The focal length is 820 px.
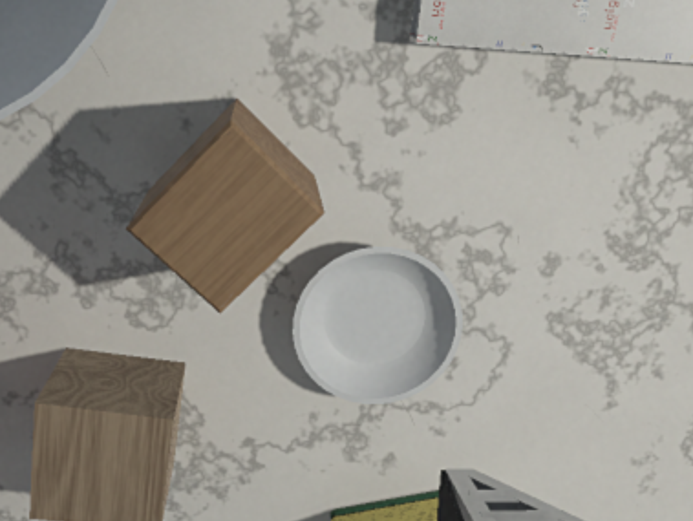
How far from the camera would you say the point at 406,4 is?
1.145 feet

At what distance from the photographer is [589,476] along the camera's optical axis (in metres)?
0.428

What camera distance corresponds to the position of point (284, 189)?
0.297 meters

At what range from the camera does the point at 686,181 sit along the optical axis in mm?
384

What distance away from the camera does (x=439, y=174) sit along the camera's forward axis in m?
0.372

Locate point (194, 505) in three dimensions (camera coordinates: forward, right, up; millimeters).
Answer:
(413, -79, -127)

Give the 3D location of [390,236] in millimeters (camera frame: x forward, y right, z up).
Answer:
(379, 20, 11)

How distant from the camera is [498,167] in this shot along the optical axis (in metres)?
0.374

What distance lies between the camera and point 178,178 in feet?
0.961

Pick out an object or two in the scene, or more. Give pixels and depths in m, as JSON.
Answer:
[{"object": "cube", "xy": [106, 439], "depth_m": 0.334}, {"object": "block", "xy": [227, 207], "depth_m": 0.297}, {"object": "bowl", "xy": [377, 326], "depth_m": 0.387}]

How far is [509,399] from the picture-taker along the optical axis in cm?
41.0
